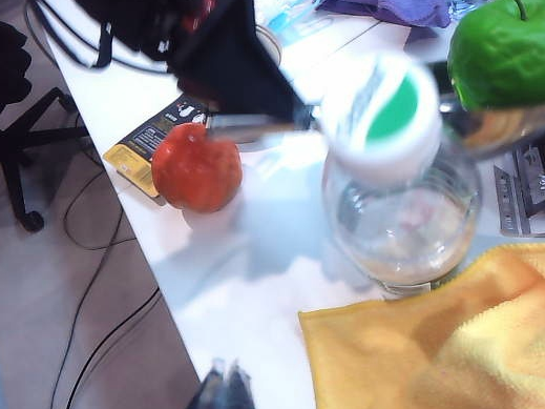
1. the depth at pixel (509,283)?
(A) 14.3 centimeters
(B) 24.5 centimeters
B
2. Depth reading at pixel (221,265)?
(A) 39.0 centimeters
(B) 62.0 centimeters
A
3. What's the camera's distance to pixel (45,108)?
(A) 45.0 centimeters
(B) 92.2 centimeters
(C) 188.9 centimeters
C
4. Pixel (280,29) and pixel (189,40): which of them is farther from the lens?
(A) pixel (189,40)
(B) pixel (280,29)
B
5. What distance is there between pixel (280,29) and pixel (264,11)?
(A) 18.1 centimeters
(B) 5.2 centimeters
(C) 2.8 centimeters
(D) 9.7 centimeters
C
